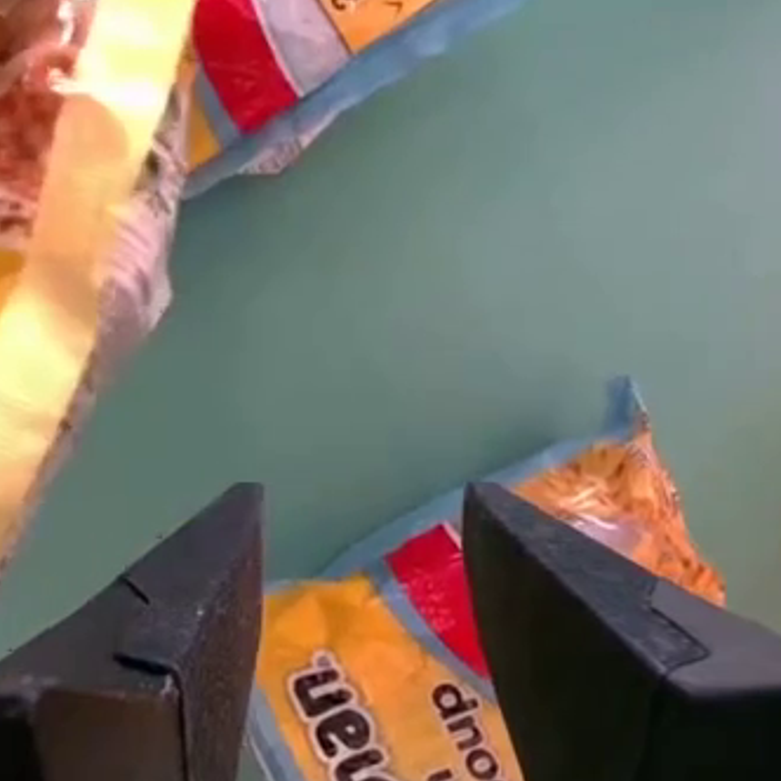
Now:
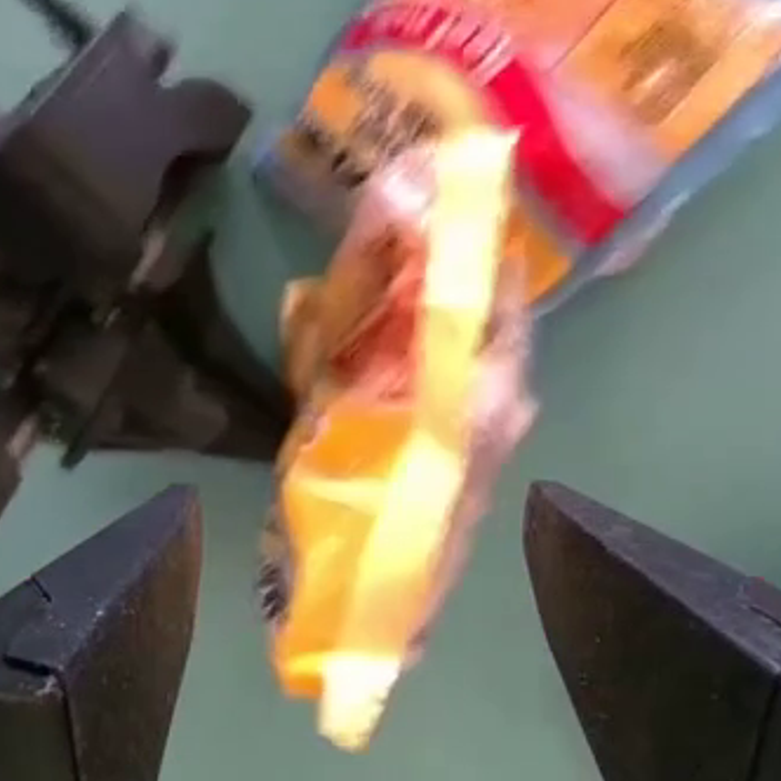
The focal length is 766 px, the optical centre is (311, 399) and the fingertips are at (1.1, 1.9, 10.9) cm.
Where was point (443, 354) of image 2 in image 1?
[88, 172]
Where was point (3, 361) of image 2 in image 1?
out of view
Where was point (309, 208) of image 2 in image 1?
out of view
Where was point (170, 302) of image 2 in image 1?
out of view
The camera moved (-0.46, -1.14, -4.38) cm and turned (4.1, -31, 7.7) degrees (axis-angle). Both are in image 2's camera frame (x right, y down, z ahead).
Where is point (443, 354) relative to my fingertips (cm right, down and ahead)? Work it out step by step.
Same point in image 1: (88, 172)
Lens distortion: small
Corrected for the turn = (88, 172) rotated by (-4.1, 31, -7.7) degrees = (488, 237)
Shift in y = 237 - 354 = -117 px
Pixels from centre = 237 - 399 = -162 px
Depth = (focal length * move down - pixels from centre * move ahead) / shift = (766 * (-1.14) - (-162) * (-4.38)) / (-117) = (-873.24 - 709.56) / (-117) = -1582.8 / (-117) = 13.5 cm
Right of the camera = (x - centre x) * depth / focal length = (443 - 311) * 13.5 / 766 = 2.3 cm
Down from the camera = (y - centre y) * depth / focal length = (354 - 399) * 13.5 / 766 = -0.8 cm
From the fingertips = (right, down, depth) - fingertips = (2.3, -0.8, 13.5) - (1.1, 1.9, 10.9) = (1.2, -2.7, 2.6) cm
Would closing now pinch that exact spot? no
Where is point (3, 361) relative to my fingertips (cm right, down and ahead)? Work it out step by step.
Same point in image 1: out of view, so can't triangulate
Depth by eye ~ 21.2 cm
Right of the camera = (x - centre x) * depth / focal length = (3 - 311) * 21.2 / 766 = -8.5 cm
Down from the camera = (y - centre y) * depth / focal length = (361 - 399) * 21.2 / 766 = -1.1 cm
From the fingertips = (right, down, depth) - fingertips = (-8.5, -1.1, 21.2) - (1.1, 1.9, 10.9) = (-9.6, -3.0, 10.3) cm
Would closing now pinch that exact spot? no
